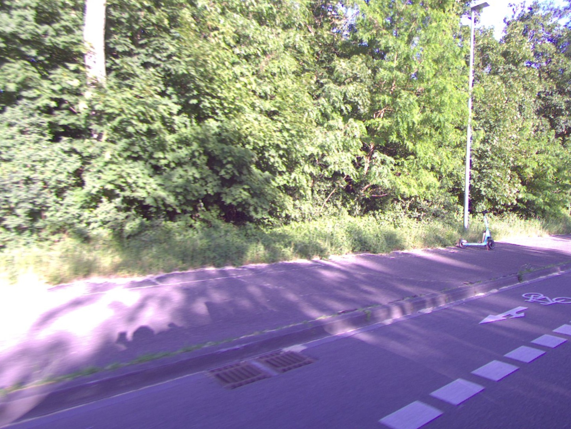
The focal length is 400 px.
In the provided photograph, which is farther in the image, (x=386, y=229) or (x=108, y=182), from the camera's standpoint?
(x=386, y=229)

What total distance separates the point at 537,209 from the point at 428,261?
50.2 ft

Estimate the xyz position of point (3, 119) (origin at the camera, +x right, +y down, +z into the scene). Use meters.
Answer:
(-5.60, -1.81, 8.15)

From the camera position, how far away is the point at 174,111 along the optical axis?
826 cm

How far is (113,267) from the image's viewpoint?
6.91m

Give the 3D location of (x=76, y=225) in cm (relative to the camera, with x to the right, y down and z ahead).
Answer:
(-426, 21, 834)

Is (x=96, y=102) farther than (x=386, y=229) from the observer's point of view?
No

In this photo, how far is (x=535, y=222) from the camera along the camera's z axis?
18.2 metres

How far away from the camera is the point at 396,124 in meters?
11.3

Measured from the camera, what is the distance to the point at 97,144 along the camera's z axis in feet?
26.1

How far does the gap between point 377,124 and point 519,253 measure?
588 centimetres

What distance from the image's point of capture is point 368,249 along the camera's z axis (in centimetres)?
1071

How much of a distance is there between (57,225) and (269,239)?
14.2ft

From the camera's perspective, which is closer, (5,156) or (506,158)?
(5,156)

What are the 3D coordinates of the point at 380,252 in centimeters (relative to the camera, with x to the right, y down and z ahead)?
(256, 98, 1062)

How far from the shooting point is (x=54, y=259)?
267 inches

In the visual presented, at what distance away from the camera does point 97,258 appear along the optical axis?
22.8 ft

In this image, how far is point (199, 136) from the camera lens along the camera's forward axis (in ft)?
27.6

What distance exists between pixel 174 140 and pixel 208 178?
41.3 inches

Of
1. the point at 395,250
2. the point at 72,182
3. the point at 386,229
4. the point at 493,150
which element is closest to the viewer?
the point at 72,182

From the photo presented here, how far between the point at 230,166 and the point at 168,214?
296 centimetres

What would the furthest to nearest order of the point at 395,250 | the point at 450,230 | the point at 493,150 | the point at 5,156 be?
the point at 493,150 > the point at 450,230 > the point at 395,250 > the point at 5,156

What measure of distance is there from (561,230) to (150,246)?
20017mm
